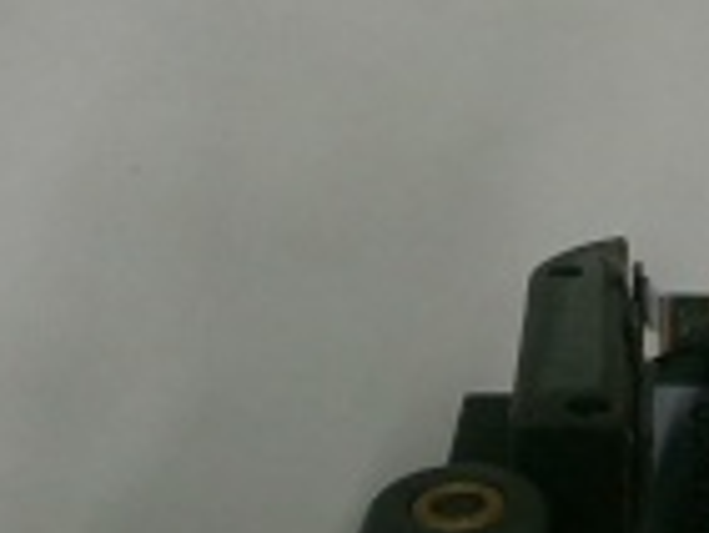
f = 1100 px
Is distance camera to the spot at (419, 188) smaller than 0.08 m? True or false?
False
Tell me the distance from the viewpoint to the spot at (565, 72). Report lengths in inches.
That's 6.4 in.
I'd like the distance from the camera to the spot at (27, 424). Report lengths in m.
The camera is 0.152 m from the spot at (27, 424).
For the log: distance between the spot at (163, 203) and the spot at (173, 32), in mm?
~29 mm
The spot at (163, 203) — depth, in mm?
Depth: 163 mm.
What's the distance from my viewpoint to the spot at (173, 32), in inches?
6.9 in.
